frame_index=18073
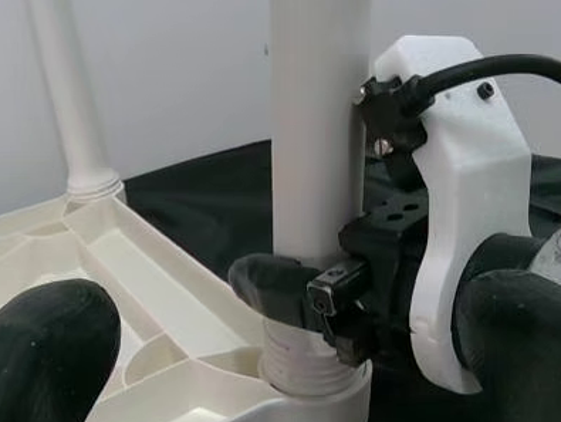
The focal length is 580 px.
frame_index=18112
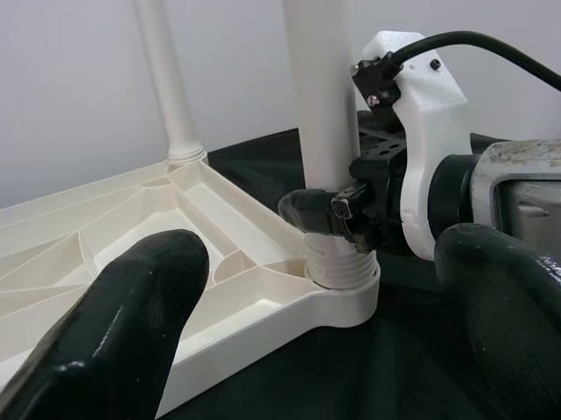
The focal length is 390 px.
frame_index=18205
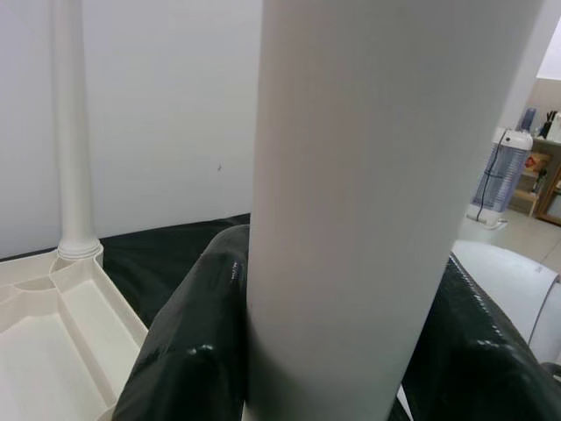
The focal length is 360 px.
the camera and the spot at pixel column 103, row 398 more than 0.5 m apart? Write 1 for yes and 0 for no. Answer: 0
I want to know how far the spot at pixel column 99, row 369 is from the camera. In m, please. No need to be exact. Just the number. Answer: 0.34
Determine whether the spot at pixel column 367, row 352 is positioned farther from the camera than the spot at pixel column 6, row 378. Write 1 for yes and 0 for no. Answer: 0
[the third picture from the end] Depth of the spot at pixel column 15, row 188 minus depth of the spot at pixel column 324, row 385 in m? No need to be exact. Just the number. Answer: 0.26
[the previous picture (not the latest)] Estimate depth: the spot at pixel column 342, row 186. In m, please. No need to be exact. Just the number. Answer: 0.23
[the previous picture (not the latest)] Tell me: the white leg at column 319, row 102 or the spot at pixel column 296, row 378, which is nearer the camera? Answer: white leg at column 319, row 102
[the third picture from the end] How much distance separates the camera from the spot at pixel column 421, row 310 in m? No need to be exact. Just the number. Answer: 0.18
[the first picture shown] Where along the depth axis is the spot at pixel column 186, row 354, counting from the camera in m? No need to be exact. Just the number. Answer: 0.31
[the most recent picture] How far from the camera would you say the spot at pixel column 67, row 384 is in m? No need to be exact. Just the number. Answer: 0.33
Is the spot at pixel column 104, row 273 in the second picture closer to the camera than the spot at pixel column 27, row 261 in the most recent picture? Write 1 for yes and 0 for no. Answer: 1
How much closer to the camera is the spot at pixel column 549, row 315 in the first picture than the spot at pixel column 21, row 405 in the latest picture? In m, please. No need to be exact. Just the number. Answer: 0.23
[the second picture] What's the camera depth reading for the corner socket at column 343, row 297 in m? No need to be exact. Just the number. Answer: 0.27
